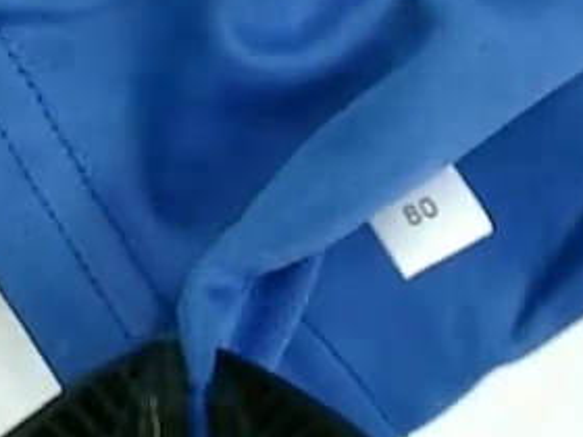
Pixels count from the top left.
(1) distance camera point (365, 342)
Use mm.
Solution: 173
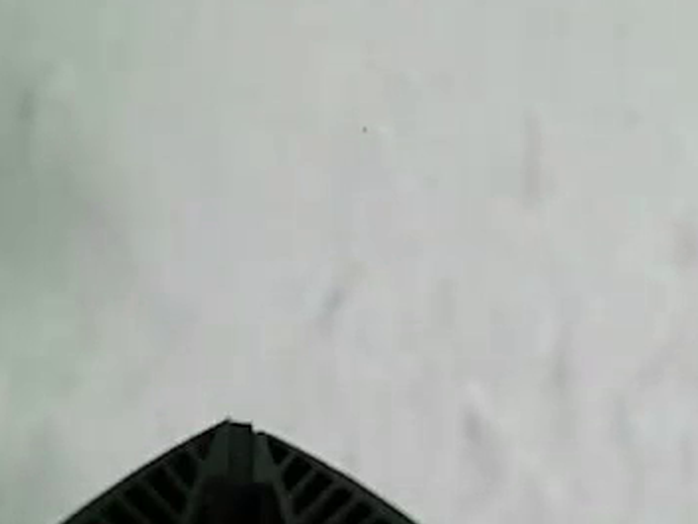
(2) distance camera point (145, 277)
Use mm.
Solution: 170
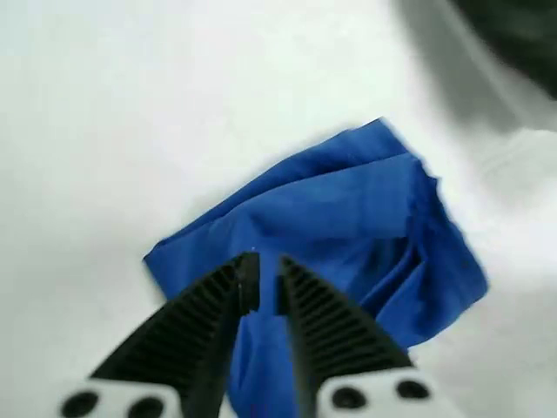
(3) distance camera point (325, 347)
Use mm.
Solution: 88
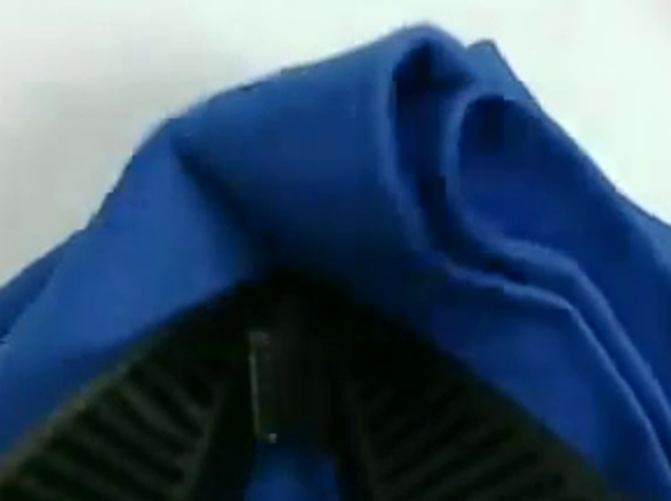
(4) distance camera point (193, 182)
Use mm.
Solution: 128
